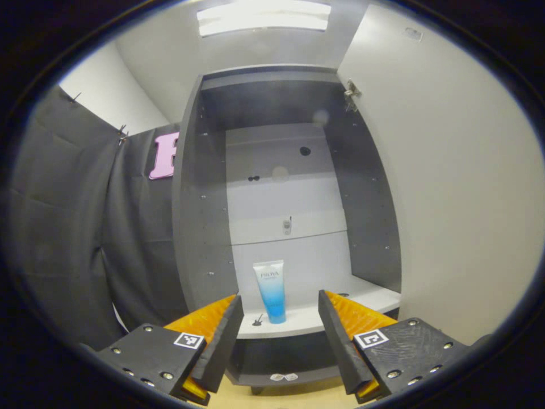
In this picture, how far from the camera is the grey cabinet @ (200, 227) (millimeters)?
Maybe 332 millimetres.
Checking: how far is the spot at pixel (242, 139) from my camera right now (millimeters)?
The camera is 649 millimetres from the spot at pixel (242, 139).
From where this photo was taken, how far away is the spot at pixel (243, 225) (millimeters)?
The depth is 559 millimetres.
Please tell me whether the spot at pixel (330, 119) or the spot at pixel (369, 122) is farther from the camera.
The spot at pixel (330, 119), it's more distant.
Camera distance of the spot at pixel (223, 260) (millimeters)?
Estimated at 429 millimetres.
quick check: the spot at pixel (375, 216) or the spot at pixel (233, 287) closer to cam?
It looks like the spot at pixel (375, 216) is nearer.
